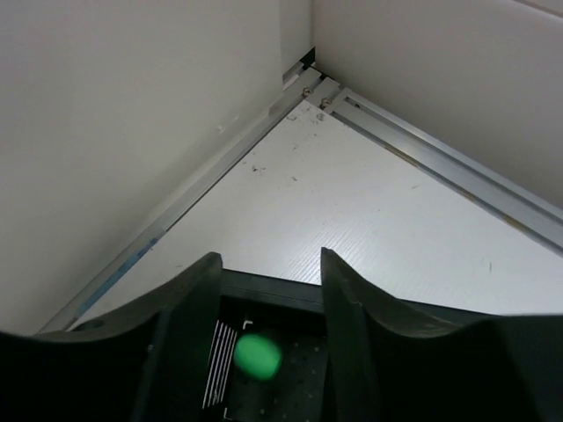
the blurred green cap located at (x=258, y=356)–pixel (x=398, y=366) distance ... 24 cm.
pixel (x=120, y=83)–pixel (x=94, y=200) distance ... 10 cm.
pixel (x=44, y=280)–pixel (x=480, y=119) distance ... 45 cm.
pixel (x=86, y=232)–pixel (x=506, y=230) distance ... 40 cm.
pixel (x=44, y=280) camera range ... 30 cm.
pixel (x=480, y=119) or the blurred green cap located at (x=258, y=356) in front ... The blurred green cap located at (x=258, y=356).
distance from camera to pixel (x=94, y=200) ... 29 cm.
